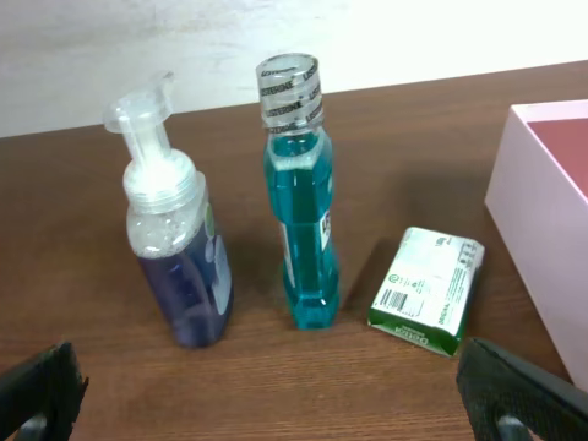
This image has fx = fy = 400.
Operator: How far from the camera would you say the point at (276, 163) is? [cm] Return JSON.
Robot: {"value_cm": 20.3}
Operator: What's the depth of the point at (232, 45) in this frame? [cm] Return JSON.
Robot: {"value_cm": 54.4}
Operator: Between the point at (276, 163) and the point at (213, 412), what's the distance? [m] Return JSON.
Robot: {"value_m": 0.157}
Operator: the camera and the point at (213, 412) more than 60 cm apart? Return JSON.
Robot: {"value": false}
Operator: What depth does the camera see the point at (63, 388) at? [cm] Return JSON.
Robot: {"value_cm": 8.6}
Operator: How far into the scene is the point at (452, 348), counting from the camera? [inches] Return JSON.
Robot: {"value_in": 9.7}
